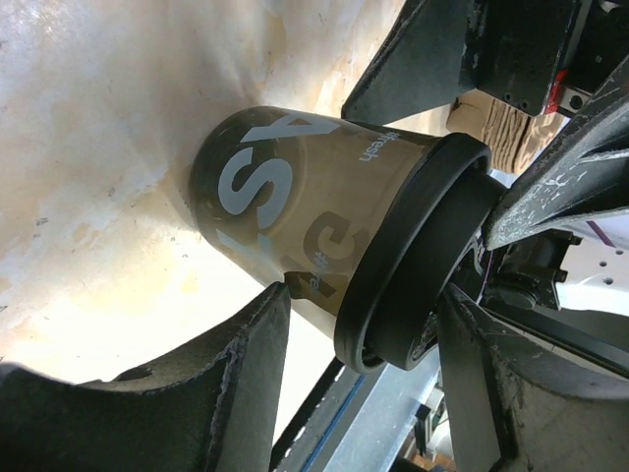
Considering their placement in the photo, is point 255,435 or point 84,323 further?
point 84,323

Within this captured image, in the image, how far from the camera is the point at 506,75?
7.32 inches

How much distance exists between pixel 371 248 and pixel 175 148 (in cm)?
9.1

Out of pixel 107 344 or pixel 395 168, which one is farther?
pixel 107 344

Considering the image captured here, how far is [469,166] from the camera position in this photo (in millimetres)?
122

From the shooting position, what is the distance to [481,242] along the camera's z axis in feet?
0.41

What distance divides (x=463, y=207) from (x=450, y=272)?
1.9cm

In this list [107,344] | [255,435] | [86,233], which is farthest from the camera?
[107,344]

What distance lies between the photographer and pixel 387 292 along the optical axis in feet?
0.39

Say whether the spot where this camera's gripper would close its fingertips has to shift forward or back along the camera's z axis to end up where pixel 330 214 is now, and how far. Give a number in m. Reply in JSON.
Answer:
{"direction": "back", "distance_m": 0.020}

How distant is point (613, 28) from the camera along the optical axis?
0.494 feet

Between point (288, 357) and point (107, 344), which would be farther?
point (288, 357)

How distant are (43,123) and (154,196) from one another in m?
0.04

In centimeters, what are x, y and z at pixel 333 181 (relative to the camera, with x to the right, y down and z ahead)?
(0.6, -1.7, 13.1)

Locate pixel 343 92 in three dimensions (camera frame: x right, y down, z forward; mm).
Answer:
(17, -80, 238)

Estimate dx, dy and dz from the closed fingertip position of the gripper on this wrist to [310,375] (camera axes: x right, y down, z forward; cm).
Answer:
(-1.9, 9.5, 20.3)

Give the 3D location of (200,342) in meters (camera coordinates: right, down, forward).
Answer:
(-0.025, 0.023, 0.096)

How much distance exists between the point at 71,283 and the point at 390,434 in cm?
66.5

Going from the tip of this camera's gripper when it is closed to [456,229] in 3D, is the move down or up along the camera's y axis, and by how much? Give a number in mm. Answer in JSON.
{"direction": "up", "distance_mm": 21}

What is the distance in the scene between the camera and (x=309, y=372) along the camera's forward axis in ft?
1.15

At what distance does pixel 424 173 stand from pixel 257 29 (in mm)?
102

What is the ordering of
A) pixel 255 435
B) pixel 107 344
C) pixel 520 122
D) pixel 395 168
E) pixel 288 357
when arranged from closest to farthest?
pixel 255 435 → pixel 395 168 → pixel 107 344 → pixel 288 357 → pixel 520 122

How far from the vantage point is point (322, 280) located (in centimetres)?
12.8

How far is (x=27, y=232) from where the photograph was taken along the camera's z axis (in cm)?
13.6

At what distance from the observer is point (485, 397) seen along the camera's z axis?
0.267 ft

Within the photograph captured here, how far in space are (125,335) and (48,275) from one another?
0.04m

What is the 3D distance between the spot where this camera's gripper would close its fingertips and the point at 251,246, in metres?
0.04
